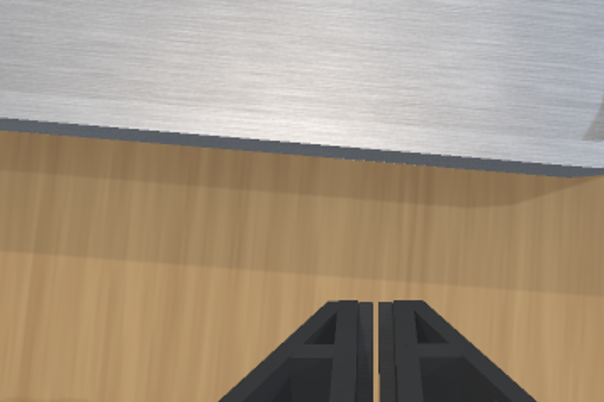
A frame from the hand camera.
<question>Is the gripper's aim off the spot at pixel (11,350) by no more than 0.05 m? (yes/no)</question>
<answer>no</answer>
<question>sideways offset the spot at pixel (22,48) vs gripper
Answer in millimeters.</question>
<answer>75 left</answer>
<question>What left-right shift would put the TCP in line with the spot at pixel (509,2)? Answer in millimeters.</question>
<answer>30 right</answer>
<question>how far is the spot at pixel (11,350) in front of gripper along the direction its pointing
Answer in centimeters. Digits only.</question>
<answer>3.1</answer>
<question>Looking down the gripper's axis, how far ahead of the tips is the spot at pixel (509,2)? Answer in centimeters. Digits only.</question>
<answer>7.4</answer>
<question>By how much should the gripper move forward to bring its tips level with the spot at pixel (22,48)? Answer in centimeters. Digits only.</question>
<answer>6.2</answer>
